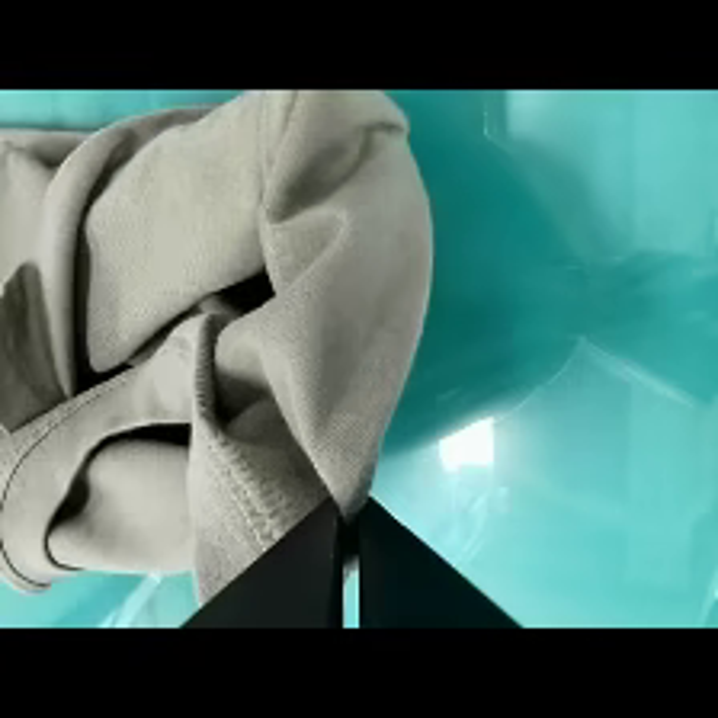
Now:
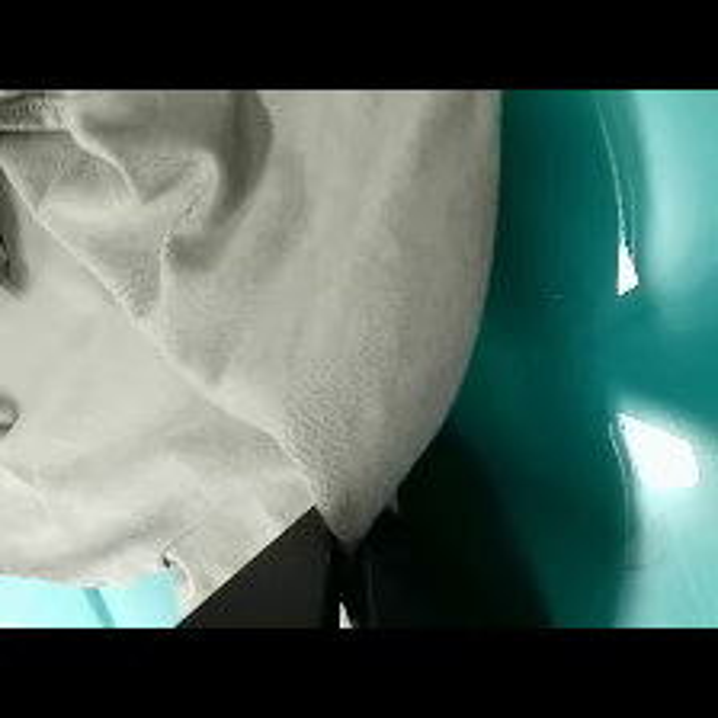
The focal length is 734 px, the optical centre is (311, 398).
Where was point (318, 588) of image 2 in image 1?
on the gripper
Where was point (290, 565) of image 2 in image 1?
on the gripper
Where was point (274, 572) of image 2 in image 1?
on the gripper
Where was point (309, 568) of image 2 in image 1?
on the gripper
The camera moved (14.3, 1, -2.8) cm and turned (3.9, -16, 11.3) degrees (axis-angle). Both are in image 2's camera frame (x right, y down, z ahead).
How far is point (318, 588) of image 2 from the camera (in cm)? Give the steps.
Same point in image 1: it moves with the camera, so can't triangulate
Depth by eye: about 12.0 cm
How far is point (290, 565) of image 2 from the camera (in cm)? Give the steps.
Same point in image 1: it moves with the camera, so can't triangulate
Depth by eye: about 12.5 cm
